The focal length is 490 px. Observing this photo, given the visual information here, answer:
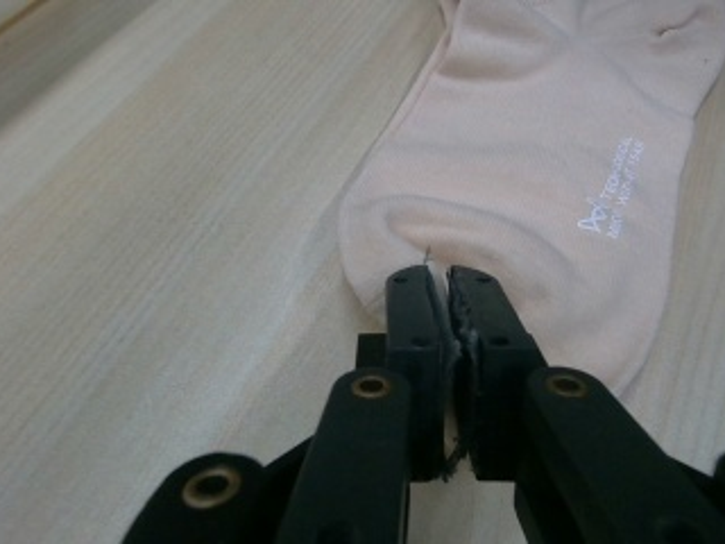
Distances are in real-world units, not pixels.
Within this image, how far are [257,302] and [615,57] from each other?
13.9 centimetres

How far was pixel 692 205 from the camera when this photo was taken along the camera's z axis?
0.140 m

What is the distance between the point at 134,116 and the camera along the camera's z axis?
5.97 inches

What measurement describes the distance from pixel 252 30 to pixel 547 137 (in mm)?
106

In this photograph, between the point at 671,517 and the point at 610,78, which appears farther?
the point at 610,78

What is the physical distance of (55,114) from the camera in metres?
0.151

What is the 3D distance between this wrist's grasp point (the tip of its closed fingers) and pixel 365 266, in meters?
0.021

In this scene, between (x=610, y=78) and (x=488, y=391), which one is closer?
(x=488, y=391)

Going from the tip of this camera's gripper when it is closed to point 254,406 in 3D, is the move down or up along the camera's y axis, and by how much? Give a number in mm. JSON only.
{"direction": "down", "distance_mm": 25}

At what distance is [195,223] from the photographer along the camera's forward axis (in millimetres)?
136

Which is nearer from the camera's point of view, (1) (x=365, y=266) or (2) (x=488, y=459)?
(2) (x=488, y=459)

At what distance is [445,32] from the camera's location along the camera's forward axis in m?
0.169

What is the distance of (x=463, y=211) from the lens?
0.114 metres

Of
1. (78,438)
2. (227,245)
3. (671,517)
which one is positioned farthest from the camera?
(227,245)

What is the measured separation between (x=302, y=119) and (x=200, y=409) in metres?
0.089

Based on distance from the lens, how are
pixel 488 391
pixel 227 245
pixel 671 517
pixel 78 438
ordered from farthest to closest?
pixel 227 245 → pixel 78 438 → pixel 488 391 → pixel 671 517

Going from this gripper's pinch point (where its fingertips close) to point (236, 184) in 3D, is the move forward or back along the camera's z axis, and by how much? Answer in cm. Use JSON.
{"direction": "forward", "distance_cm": 3.0}

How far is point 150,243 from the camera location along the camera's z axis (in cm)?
13.3

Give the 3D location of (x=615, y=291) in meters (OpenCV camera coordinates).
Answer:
(0.064, 0.005, 0.121)

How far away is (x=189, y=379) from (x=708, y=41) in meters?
0.198

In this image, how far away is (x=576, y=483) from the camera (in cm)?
5.1

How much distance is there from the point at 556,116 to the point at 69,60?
154mm

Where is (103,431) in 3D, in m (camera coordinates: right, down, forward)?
(-0.057, 0.036, 0.113)

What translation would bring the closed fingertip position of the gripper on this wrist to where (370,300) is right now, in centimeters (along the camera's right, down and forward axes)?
(-1.6, 0.0, 0.5)

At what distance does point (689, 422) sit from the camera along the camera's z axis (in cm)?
11.2

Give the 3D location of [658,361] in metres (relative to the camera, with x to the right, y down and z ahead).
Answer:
(0.075, 0.023, 0.119)

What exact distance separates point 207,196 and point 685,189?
5.57 inches
